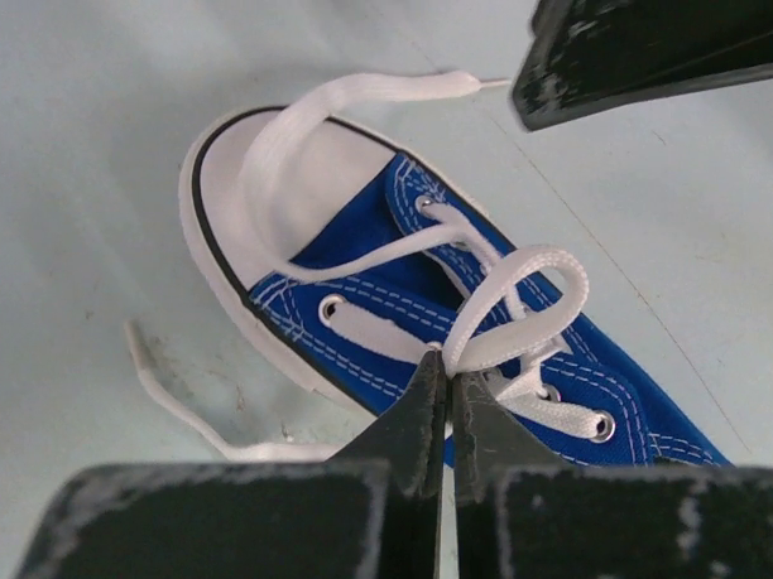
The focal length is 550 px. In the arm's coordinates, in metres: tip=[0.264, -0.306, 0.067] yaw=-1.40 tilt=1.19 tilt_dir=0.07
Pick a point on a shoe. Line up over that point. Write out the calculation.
Shoe: pixel (360, 265)
Spot straight below the gripper: (450, 368)
Gap right in the picture: about -0.025 m
Gap up in the picture: about 0.032 m
Picture right, in the arm's axes = (cos(yaw), sin(yaw)) = (cos(-1.40), sin(-1.40)) = (0.170, -0.985)
Picture up, in the arm's axes = (-sin(yaw), cos(yaw)) = (0.985, 0.170)
Move = gap right * picture right + gap up * picture up = -0.025 * (0.170, -0.985) + 0.032 * (0.985, 0.170) = (0.027, 0.030) m
Target = tip + move = (0.264, -0.306) + (0.027, 0.030) = (0.291, -0.276) m
Length of the move = sqrt(0.027^2 + 0.030^2) = 0.040 m
Lined up already (within 0.02 m)? 0.040 >= 0.02, so no
